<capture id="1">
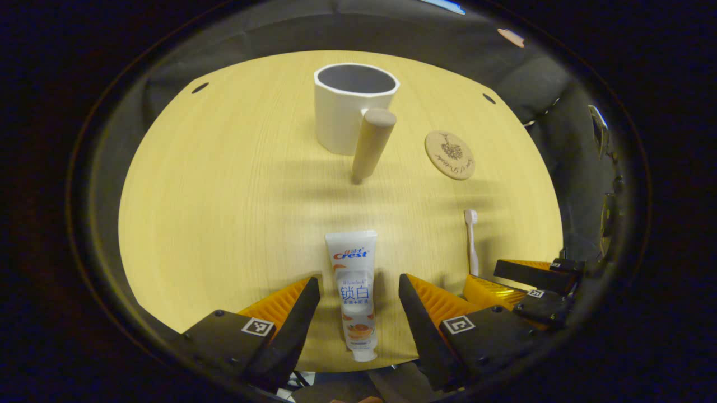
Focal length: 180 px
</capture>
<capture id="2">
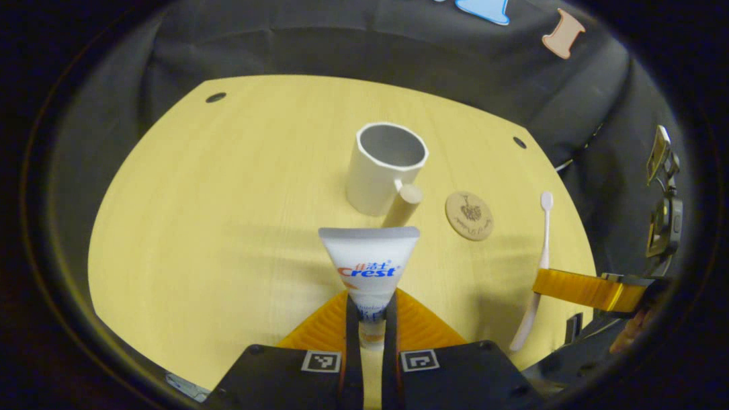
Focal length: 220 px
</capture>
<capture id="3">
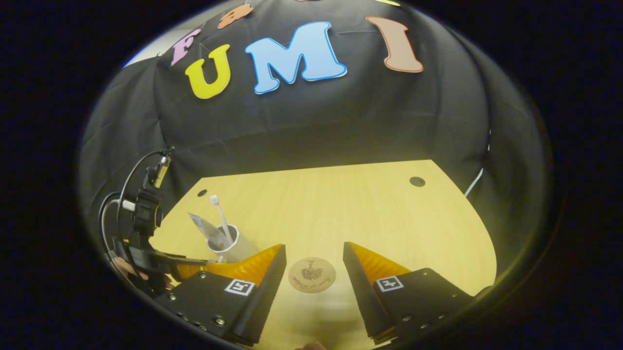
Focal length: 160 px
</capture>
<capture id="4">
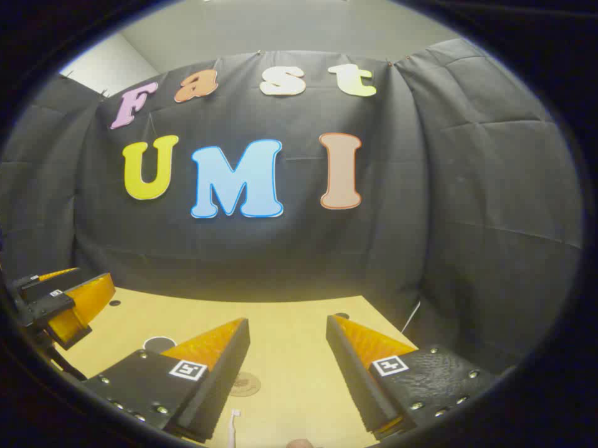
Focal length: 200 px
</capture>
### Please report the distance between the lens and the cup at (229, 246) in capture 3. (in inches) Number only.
9.3

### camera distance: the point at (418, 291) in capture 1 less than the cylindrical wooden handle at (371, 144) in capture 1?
Yep

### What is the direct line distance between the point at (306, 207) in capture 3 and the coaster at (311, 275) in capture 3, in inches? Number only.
8.6

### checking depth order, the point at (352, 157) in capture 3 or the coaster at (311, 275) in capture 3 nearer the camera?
coaster at (311, 275) in capture 3

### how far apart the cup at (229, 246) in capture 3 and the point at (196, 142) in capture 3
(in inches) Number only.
30.1

